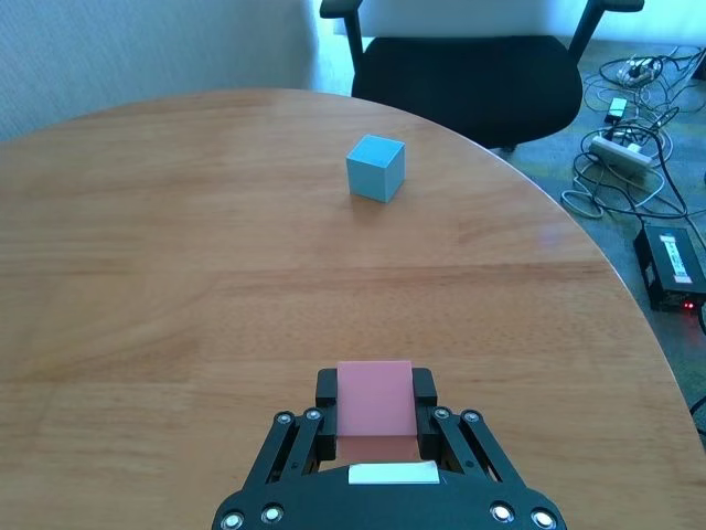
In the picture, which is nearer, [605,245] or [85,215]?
[85,215]

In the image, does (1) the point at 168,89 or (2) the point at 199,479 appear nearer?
(2) the point at 199,479

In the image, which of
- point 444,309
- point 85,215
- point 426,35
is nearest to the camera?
point 444,309

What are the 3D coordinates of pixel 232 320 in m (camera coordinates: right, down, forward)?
(-0.067, 0.030, 0.250)

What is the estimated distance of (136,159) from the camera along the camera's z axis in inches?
14.29

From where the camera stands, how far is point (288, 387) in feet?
0.724

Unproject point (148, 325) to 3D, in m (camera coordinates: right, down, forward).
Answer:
(-0.117, 0.033, 0.253)

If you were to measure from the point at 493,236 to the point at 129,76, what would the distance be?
56.8 centimetres

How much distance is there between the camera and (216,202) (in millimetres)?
318

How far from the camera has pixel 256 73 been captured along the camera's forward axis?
91.4 cm

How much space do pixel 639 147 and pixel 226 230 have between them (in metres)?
1.540

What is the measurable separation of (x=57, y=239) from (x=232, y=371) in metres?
0.184

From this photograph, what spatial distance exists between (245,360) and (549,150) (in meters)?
1.548

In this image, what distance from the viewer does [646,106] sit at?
1612 millimetres

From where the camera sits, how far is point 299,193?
0.316 m

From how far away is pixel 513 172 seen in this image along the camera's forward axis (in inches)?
12.23

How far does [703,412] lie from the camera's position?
2.933ft

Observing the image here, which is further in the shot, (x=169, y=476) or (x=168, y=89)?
(x=168, y=89)

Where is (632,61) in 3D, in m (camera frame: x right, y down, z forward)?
(1.184, -0.865, 1.782)

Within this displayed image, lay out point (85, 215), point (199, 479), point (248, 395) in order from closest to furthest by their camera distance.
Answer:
point (199, 479) < point (248, 395) < point (85, 215)

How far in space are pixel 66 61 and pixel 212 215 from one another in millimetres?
368

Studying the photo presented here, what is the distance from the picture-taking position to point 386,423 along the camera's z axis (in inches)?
5.96

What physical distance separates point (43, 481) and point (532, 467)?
0.733ft
